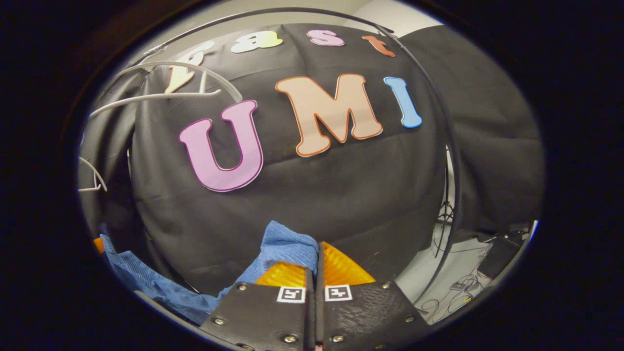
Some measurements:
Tell me the distance from the viewpoint to point <379, 142>. Measure in cm. Use a full sentence.
Along the camera's viewing axis, point <379, 142> is 52.8 centimetres out.
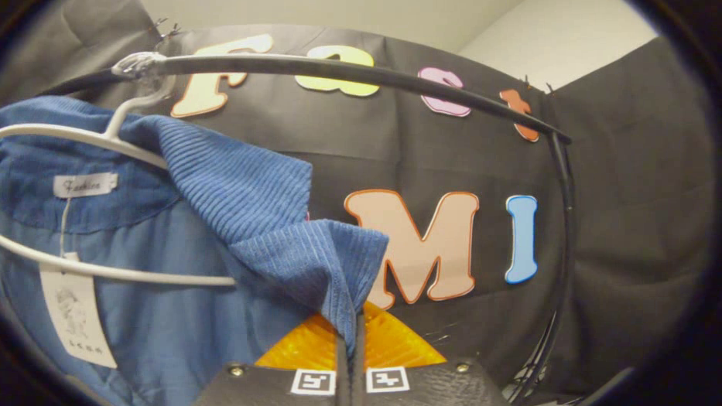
Tell me the distance from the viewpoint to point <481, 172>. Measure in cm. Use a full sentence.
Along the camera's viewing axis, point <481, 172> is 63.5 centimetres out.
